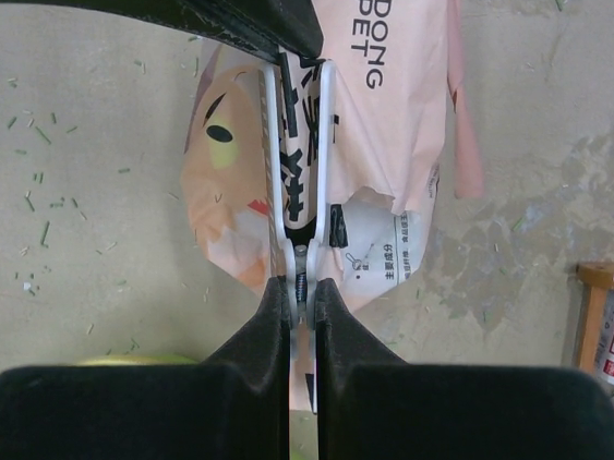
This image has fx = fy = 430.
Quick one: depth of point (277, 255)?
[a] 7.7 cm
[b] 14.2 cm
[c] 26.3 cm
Answer:
b
How far does point (98, 35) lie from the point of view of this shot?
[a] 27.9 cm
[b] 43.2 cm
Answer:
a
Is point (91, 267) nearer to the camera than point (539, 380), or the other way round?
[a] point (91, 267)
[b] point (539, 380)
Answer:
b
How far into the scene is point (582, 171), counting from the camera?
[a] 122.3 cm
[b] 61.3 cm
[c] 15.4 cm
[d] 30.8 cm
Answer:
d
For this image, is point (304, 310) less than 6 cm away from the camera?
[a] Yes
[b] No
Answer:
b
What's the distance between point (539, 380) and point (304, 310)?
[a] 5.4 cm
[b] 10.1 cm
[c] 2.9 cm
Answer:
b
